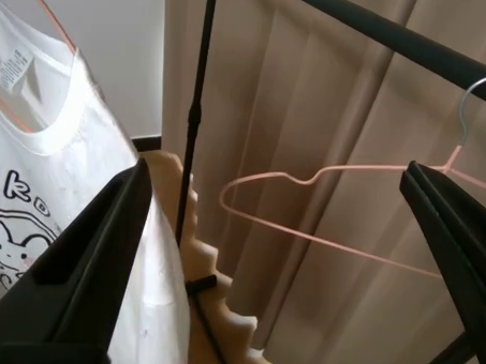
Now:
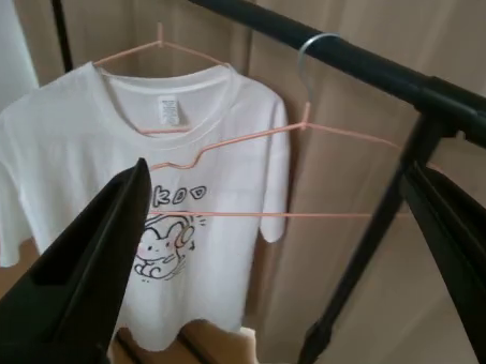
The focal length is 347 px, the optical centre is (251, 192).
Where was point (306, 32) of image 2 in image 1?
[479, 71]
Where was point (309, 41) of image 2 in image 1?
[481, 80]
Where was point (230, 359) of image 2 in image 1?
out of view
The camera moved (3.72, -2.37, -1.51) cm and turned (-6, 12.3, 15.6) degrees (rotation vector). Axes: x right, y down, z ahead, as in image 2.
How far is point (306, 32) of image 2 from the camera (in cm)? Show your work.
In image 1: (479, 71)
Lens distortion: small
With the camera's turn undone = (479, 71) rotated by (6, -12.3, -15.6) degrees = (351, -2)
Parallax in x = 351 - 306 = 45 px
Pixels from centre = 351 - 251 = 100 px
Depth = (focal length * move right - pixels from centre * move ahead) / parallax = (347 * 3.72 - 100 * (-1.51)) / 45 = (1290.84 - (-151)) / 45 = 1441.84 / 45 = 32.0 cm
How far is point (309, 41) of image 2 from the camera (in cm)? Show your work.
In image 1: (481, 80)
Lens distortion: small
With the camera's turn undone = (481, 80) rotated by (6, -12.3, -15.6) degrees = (355, 6)
Parallax in x = 355 - 309 = 46 px
Pixels from centre = 355 - 251 = 104 px
Depth = (focal length * move right - pixels from centre * move ahead) / parallax = (347 * 3.72 - 104 * (-1.51)) / 46 = (1290.84 - (-157.04)) / 46 = 1447.88 / 46 = 31.5 cm
